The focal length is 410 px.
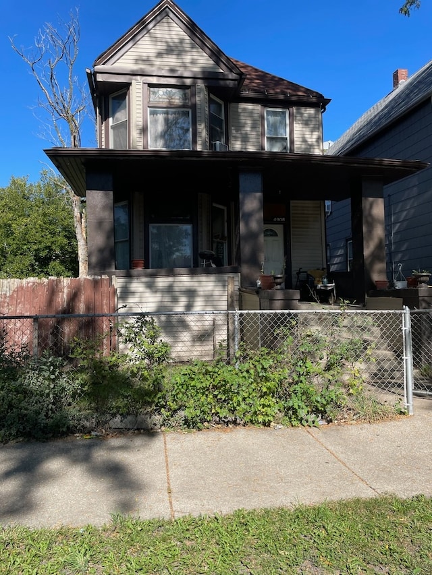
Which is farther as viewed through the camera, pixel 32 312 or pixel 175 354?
pixel 175 354

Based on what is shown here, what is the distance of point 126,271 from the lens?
8.92 metres

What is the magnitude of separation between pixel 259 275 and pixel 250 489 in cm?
600

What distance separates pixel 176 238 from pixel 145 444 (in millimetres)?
7766

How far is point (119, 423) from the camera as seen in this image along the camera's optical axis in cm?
455

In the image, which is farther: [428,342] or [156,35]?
[156,35]

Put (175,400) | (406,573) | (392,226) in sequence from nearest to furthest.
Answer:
(406,573)
(175,400)
(392,226)

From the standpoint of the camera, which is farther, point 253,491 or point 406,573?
point 253,491

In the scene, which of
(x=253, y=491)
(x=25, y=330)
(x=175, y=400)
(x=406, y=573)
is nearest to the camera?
(x=406, y=573)

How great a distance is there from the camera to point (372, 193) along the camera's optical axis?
32.0 ft

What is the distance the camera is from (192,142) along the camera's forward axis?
10844 mm

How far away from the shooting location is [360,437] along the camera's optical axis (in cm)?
439

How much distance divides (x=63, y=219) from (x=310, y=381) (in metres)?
20.9

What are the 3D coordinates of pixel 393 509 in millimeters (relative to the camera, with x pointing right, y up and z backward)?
(1256, -1574, -2896)

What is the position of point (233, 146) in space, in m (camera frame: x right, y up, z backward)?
(0.53, 4.18, -12.16)

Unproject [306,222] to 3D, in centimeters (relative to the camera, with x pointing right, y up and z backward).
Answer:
(287, 205, -1295)

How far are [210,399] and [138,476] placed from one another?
128 centimetres

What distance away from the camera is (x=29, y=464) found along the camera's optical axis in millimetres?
3717

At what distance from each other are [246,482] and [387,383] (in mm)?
3645

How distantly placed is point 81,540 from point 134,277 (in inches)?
265

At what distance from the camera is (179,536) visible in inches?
102

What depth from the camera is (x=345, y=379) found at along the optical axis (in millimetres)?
5055

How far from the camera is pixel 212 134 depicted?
1139 cm
